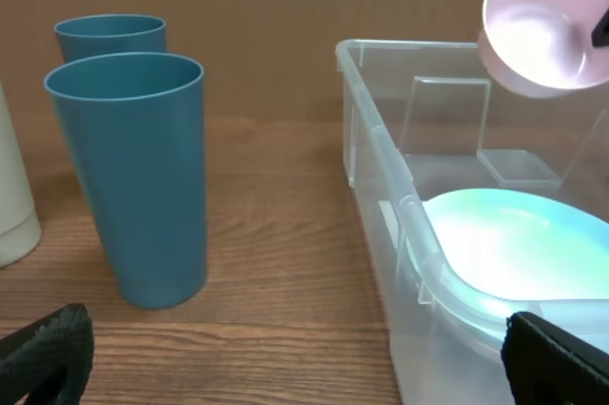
Would the gripper still be short of the container seen at (446, 136) after advancing 60 cm in the direction it points?
[A] No [B] Yes

A

Exercise: find the lateral displacement from the fingertips to the blue cup seen at (152, 220).
[A] left: 9.2 cm [B] right: 9.2 cm

A

How far forward of the tool tip is the blue cup seen at (152, 220), along the tool axis?
[A] 15.0 cm [B] 7.5 cm

A

In the photo, does the container seen at (446, 136) appear to the left of the hand?
[A] No [B] Yes

A

